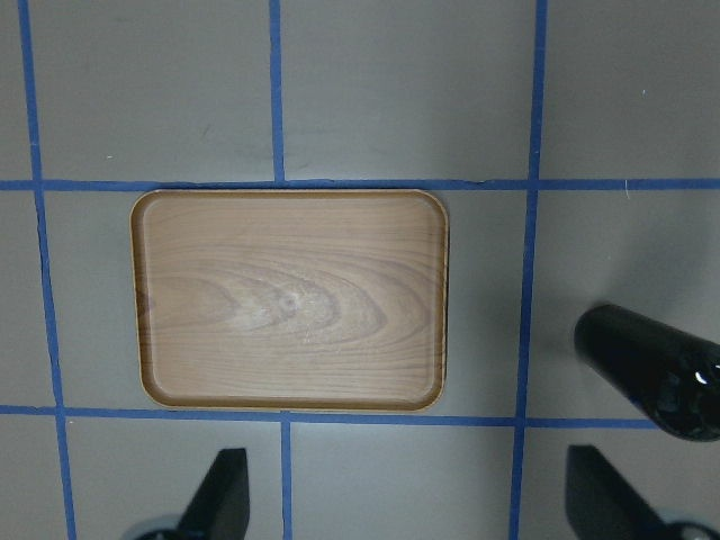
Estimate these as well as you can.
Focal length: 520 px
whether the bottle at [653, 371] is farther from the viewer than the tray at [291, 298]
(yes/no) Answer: no
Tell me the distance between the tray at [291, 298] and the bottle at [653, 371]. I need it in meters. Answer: about 0.321 m
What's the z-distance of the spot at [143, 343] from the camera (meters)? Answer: about 0.536 m
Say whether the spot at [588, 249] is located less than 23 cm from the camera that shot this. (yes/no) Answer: no
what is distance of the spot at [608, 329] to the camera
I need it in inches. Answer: about 18.2 in
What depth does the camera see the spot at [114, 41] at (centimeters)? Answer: about 49.4 cm
